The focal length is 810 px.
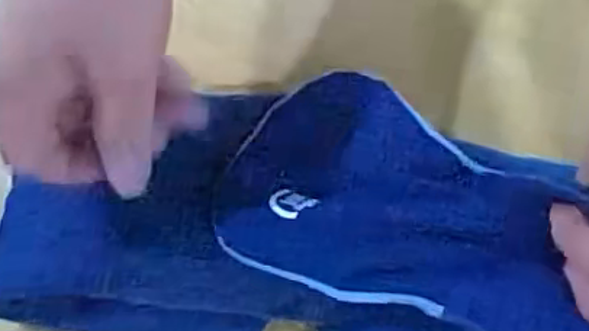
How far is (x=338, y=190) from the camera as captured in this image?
38.6 centimetres

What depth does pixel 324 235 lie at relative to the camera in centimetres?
38.1

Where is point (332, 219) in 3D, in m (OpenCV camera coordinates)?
(0.018, 0.026, 0.383)

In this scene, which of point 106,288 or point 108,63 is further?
point 106,288

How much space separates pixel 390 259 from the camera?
14.93 inches

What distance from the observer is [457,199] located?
383 millimetres

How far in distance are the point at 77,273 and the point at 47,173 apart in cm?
5.3

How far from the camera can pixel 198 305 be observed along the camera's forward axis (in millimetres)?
380

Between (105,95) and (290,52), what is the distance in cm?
13.6

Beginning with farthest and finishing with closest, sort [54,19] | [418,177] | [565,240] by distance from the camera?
[418,177] → [565,240] → [54,19]

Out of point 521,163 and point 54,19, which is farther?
point 521,163

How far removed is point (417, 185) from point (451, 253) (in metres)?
0.037

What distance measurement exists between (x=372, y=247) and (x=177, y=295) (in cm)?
9.2

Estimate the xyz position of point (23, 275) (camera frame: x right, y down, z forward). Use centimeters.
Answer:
(-12.0, 4.9, 37.5)

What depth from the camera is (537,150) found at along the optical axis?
1.334 feet

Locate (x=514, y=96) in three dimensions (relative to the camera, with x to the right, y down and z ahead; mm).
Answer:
(114, -36, 415)

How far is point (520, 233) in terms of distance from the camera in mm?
373

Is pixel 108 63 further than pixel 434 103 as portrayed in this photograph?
No

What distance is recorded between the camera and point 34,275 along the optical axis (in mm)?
373

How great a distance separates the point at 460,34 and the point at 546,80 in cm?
5.1

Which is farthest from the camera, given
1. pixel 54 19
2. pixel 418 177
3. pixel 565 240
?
pixel 418 177

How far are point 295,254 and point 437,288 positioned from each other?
68 millimetres

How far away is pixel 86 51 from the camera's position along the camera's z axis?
1.020 feet
